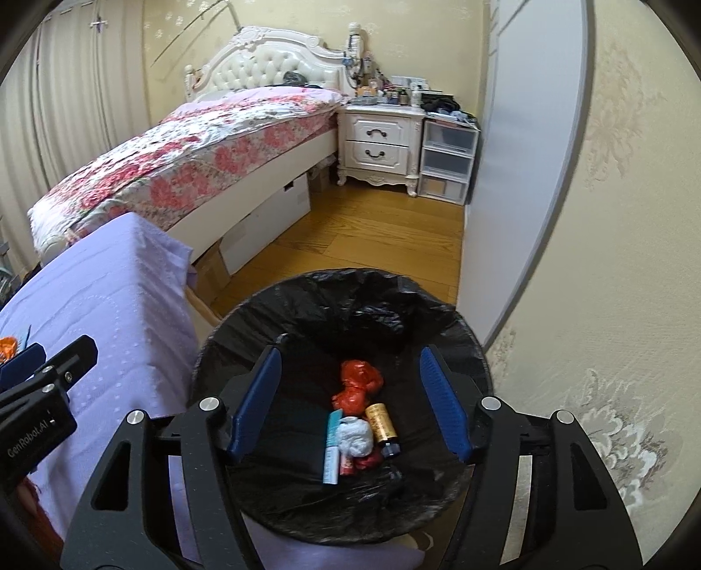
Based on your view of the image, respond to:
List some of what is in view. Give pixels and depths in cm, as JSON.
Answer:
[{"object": "gold-labelled small bottle", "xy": [381, 423], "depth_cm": 27.3}, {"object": "black bag", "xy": [368, 303], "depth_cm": 31.4}, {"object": "light blue tube", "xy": [333, 452], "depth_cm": 25.3}, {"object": "trash bin", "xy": [465, 342], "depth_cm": 23.8}, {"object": "crumpled red plastic bag", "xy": [357, 382], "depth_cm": 31.3}, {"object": "white crumpled wad", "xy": [357, 436], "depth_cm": 24.6}]

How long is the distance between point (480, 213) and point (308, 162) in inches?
36.92

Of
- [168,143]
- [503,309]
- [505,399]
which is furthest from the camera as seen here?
[168,143]

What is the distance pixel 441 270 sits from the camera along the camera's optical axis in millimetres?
1151

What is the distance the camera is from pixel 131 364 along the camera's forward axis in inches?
5.21

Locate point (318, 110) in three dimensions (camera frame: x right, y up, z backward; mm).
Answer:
(-177, 908, -1214)

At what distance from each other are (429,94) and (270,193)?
46.59 inches

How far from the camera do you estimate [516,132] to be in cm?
45.5

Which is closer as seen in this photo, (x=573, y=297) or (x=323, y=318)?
(x=573, y=297)

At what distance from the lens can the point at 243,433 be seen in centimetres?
6.5

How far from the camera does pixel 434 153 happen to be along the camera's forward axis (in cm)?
145.9

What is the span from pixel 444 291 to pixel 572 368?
0.933 meters

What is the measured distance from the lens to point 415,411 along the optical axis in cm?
25.8

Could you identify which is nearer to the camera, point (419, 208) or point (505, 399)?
point (505, 399)

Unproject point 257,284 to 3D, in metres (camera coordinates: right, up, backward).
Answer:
(-0.397, -0.008, -1.096)

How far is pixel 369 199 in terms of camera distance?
1.609 m

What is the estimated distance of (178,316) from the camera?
10.04 inches

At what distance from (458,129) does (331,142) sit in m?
0.783
